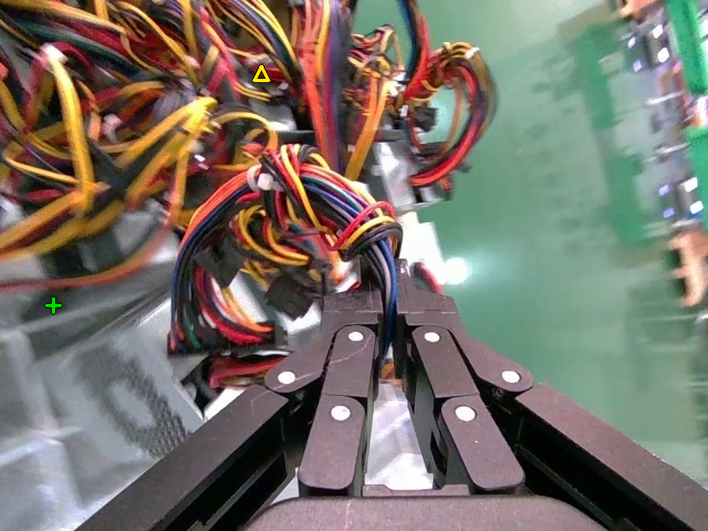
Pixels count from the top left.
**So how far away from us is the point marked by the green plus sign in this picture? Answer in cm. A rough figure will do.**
32

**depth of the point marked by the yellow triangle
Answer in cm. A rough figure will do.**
34

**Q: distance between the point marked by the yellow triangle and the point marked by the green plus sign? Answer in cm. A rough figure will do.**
22

